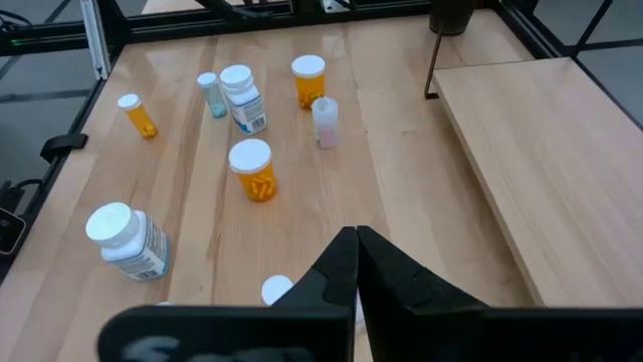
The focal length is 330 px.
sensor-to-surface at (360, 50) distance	56.5cm
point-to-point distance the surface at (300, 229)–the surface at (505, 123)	27.1cm
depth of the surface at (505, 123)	38.1cm
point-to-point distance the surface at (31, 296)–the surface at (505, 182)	50.7cm
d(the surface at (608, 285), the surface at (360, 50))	46.6cm
